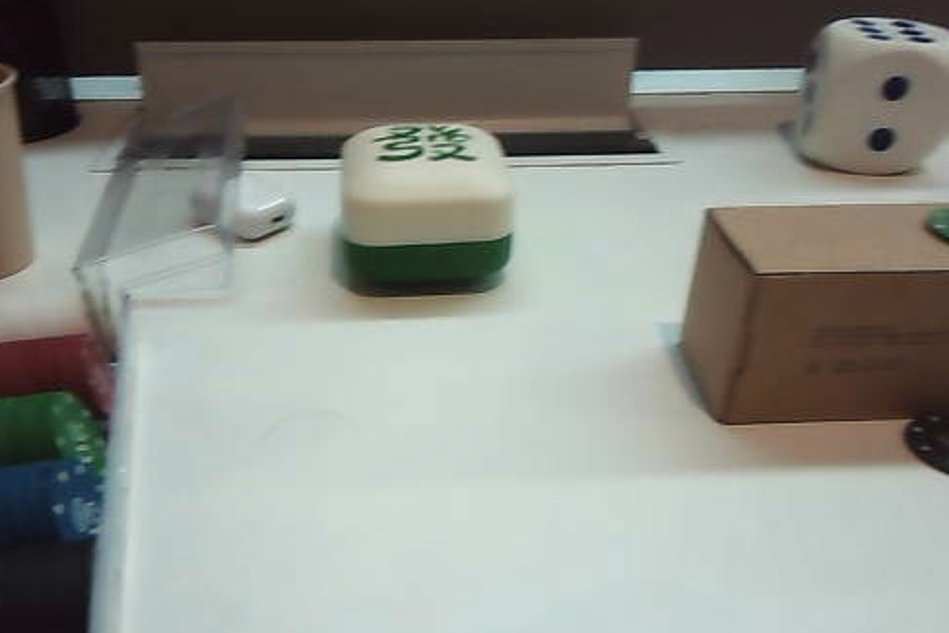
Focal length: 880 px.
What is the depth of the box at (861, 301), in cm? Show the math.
Actual size ≈ 8.7 cm
Opposite edges: (859, 207), (864, 419)
Size in the image = √((864 - 859)² + (419 - 207)²) = 212 px
Distance from the camera = focal length · actual size / size in the image = 880 · 8.7 / 212 = 36.1 cm
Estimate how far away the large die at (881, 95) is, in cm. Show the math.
Actual size ≈ 9.7 cm
Opposite edges: (865, 172), (897, 20)
Size in the image = √((897 - 865)² + (172 - 20)²) = 155 px
Distance from the camera = focal length · actual size / size in the image = 880 · 9.7 / 155 = 55.1 cm
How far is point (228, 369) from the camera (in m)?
0.388
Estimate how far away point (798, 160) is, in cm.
59.7
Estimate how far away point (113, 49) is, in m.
0.673
